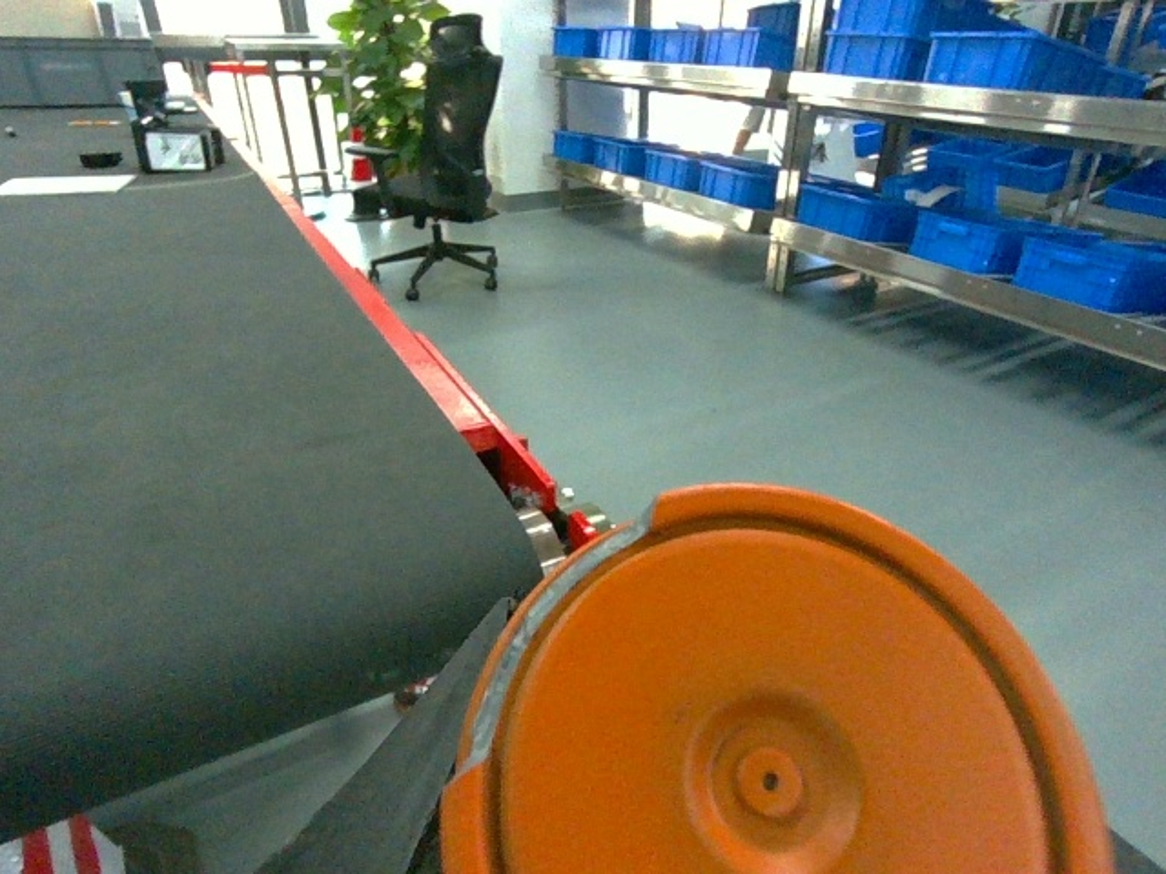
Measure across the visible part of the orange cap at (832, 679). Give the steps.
Actual size ≈ 5.3 cm
Edge pixels: (481, 679), (1046, 679)
Apparent size = 1046 - 481 = 565 px
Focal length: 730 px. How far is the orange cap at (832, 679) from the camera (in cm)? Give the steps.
Depth = focal length × actual size / apparent size = 730 × 5.3 / 565 = 6.8 cm
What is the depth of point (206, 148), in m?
1.525
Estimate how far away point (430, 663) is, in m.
0.459
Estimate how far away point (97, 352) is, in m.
0.729
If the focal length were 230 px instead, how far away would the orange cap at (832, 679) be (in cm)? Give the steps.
Depth = focal length × actual size / apparent size = 230 × 5.3 / 565 = 2.2 cm
